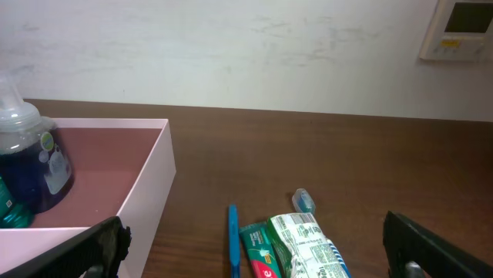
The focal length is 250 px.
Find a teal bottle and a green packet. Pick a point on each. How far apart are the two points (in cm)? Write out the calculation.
Teal bottle: at (16, 215), depth ≈ 27.8 cm
Green packet: at (254, 236), depth ≈ 28.0 cm
Gap in the image plane ≈ 26.8 cm
Depth gap = 28.0 − 27.8 = 0.2 cm
Total distance = √(gap in the image plane² + depth gap²) = √(26.8² + 0.2²) = 26.8 cm
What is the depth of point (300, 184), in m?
0.380
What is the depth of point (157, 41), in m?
0.560
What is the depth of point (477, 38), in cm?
48.9
